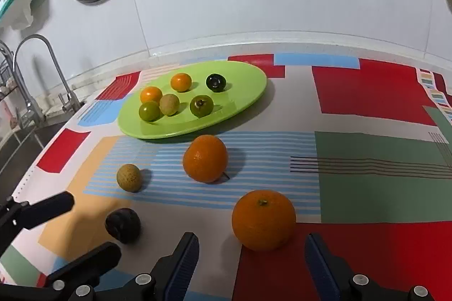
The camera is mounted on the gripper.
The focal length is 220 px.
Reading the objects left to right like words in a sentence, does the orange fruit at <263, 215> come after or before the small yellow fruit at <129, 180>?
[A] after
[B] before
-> [A] after
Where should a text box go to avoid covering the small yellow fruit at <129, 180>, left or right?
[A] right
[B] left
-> [A] right
